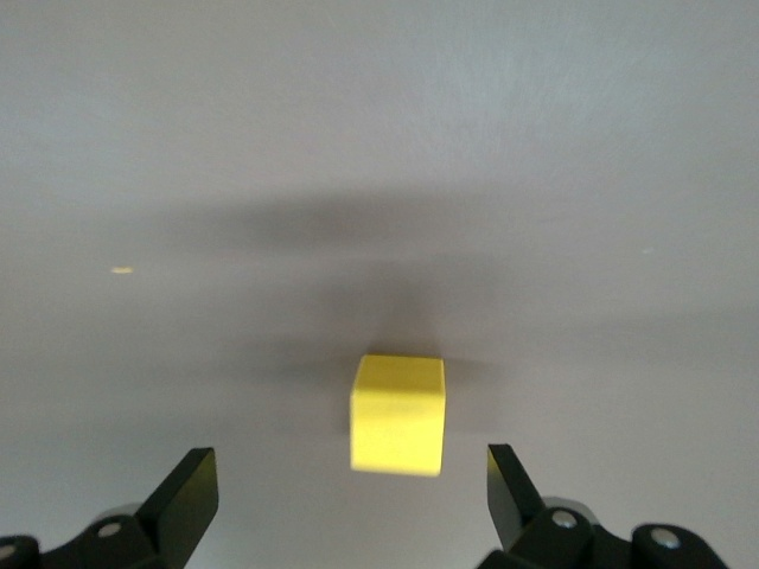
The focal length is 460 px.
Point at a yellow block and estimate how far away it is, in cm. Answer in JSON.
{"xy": [399, 390], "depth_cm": 24.1}
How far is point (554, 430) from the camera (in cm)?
28.8
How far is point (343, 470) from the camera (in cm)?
31.4
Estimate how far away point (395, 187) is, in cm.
25.3
